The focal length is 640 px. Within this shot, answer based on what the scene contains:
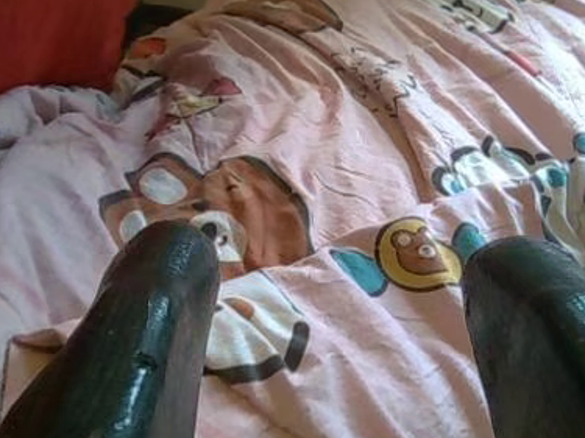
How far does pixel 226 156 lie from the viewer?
597mm

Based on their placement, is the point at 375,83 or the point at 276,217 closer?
the point at 276,217

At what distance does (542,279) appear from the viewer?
0.080 metres

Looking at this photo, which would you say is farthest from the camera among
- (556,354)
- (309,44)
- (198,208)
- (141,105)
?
(309,44)

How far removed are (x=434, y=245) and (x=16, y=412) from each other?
17.89 inches

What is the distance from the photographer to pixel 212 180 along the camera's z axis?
570mm

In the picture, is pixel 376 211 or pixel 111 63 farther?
pixel 111 63

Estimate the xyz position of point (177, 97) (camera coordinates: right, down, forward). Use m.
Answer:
(-0.128, -0.134, 0.697)

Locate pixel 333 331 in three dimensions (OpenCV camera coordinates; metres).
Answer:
(0.027, 0.076, 0.423)

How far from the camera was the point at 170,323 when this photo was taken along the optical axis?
73 millimetres

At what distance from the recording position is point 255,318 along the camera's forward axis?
0.401m

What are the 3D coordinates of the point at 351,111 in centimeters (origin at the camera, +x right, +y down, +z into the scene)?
(6.6, -11.9, 70.3)

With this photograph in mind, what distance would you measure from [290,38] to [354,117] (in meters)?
0.194

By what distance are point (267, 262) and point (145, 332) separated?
1.441 ft

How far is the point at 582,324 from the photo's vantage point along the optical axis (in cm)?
6.9

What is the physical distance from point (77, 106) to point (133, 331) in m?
0.615

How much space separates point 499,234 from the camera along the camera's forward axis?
0.532m

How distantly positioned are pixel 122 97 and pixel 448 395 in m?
0.537

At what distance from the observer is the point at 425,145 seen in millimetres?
665

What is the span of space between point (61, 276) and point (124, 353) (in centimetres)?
35.8

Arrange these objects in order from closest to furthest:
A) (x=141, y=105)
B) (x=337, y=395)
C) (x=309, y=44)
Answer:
(x=337, y=395) < (x=141, y=105) < (x=309, y=44)

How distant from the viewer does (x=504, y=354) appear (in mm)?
87

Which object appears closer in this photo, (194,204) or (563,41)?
(194,204)
